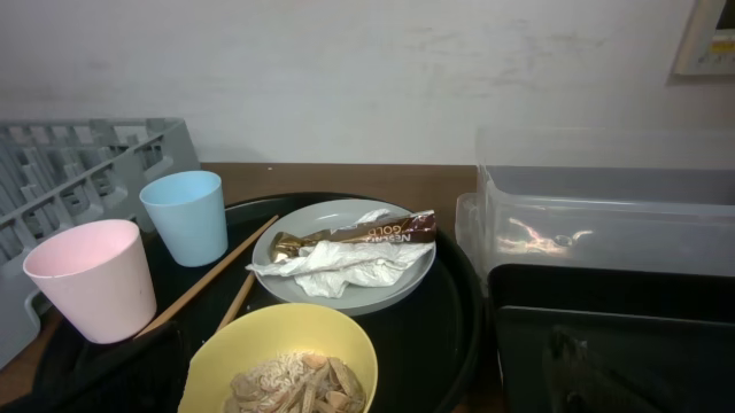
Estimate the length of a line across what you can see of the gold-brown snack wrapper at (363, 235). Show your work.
Actual size ≈ 17.0 cm
Edge pixels: (270, 249), (435, 225)
Size in the image = √((435 − 270)² + (249 − 225)²) = 167 px
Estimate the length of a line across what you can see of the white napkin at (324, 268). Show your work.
Actual size ≈ 15.3 cm
Edge pixels: (247, 267), (403, 271)
Size in the image = √((403 − 247)² + (271 − 267)²) = 156 px
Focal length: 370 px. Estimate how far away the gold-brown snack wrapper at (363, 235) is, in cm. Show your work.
Distance from the camera = focal length × actual size / size in the image = 370 × 17.0 / 167 = 37.7 cm
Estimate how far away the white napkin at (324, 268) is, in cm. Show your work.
Distance from the camera = focal length × actual size / size in the image = 370 × 15.3 / 156 = 36.3 cm
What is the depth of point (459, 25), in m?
0.519
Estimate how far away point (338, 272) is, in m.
0.354
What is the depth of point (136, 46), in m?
0.595
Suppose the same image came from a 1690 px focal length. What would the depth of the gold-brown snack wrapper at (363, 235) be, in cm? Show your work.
Distance from the camera = focal length × actual size / size in the image = 1690 × 17.0 / 167 = 172.0 cm
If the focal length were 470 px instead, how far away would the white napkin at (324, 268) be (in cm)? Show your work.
Distance from the camera = focal length × actual size / size in the image = 470 × 15.3 / 156 = 46.1 cm
